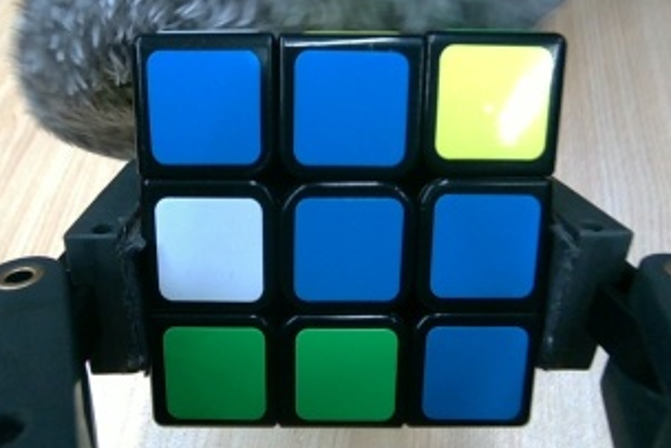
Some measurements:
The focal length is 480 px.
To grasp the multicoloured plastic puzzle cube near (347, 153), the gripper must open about 6 centimetres.
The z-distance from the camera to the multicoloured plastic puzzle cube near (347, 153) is 7 centimetres.
